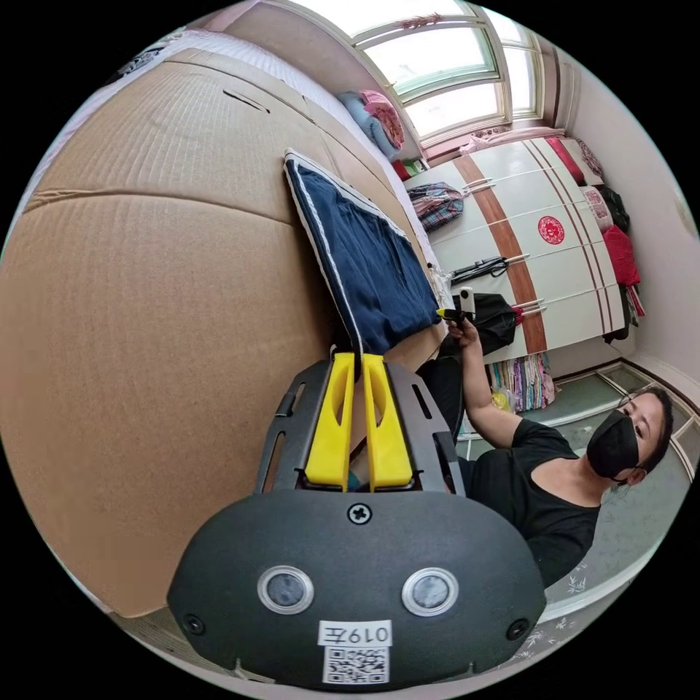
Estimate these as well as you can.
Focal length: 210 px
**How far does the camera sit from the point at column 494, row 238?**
91.0 in.

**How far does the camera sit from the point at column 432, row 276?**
53.5 in.

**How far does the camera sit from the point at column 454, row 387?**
39.0 in.

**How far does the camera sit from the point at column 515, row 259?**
86.6 in.

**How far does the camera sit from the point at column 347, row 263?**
13.0 in.

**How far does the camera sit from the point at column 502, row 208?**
82.5 in.

